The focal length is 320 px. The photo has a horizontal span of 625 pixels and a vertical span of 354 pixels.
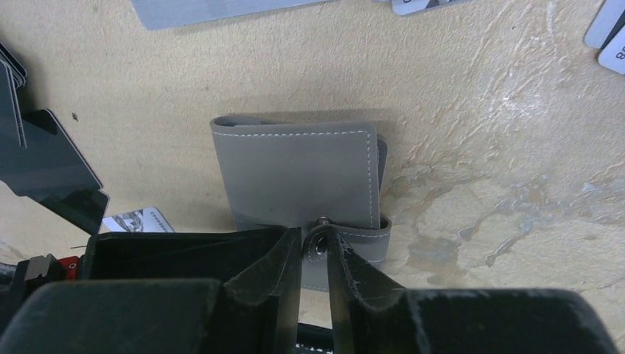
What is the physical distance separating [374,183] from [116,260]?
0.109m

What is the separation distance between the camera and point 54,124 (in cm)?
17.9

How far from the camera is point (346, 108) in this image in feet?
0.442

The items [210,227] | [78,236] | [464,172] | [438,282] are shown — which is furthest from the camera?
[78,236]

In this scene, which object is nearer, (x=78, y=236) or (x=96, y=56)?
(x=96, y=56)

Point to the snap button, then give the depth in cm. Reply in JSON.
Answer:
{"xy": [320, 244], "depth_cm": 15.9}

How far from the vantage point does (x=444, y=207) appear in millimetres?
150

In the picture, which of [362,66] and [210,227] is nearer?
[362,66]

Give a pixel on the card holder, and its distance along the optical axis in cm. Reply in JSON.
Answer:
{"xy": [295, 173], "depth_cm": 14.3}

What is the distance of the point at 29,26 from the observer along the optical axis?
150 millimetres

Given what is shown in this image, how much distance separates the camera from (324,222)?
0.154 m

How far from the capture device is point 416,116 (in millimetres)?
129

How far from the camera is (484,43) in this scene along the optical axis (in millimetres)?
110

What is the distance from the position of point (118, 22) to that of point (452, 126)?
0.149m

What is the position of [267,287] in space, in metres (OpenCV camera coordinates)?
(-0.013, 0.026, 0.078)

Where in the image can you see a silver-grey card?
(214, 9)

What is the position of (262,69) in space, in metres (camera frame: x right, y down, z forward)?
(-0.023, -0.047, 0.134)

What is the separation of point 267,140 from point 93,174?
0.132 meters

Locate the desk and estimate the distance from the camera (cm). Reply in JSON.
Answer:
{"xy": [480, 147], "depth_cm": 13.0}

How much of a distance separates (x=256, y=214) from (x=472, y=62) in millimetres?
117

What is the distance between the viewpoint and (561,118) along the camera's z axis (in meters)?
0.117
